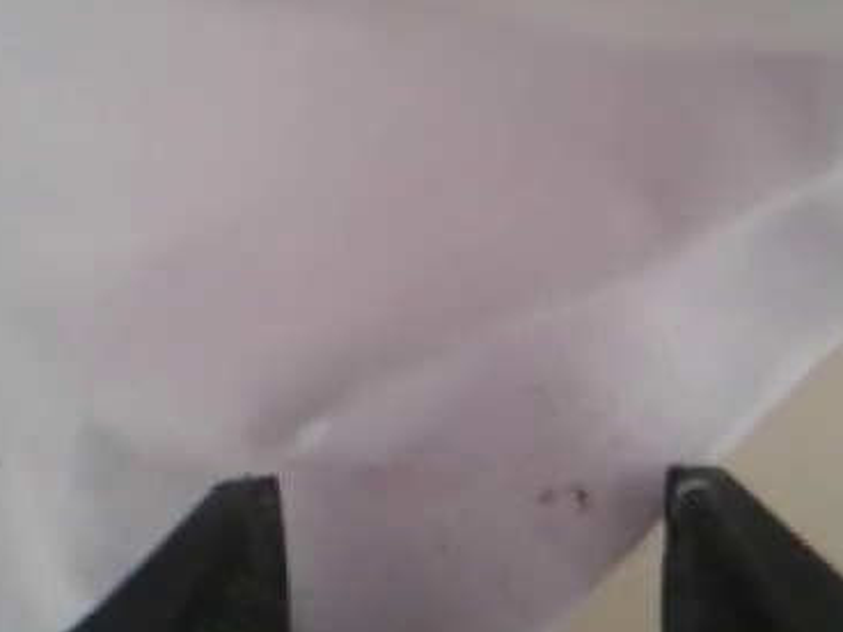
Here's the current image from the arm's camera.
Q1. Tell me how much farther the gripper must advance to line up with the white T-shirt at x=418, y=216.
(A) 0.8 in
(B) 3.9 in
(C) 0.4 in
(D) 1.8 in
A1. (D)

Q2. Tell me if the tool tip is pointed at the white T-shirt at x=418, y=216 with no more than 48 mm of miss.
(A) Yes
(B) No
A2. (A)

